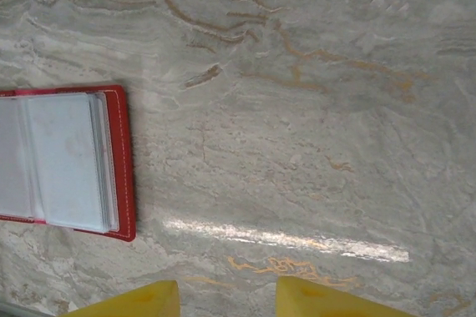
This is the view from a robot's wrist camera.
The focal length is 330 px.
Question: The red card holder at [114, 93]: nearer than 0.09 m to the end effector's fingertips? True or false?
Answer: False.

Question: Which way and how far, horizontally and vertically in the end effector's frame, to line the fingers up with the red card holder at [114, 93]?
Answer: Left 0.069 m, then up 0.029 m.

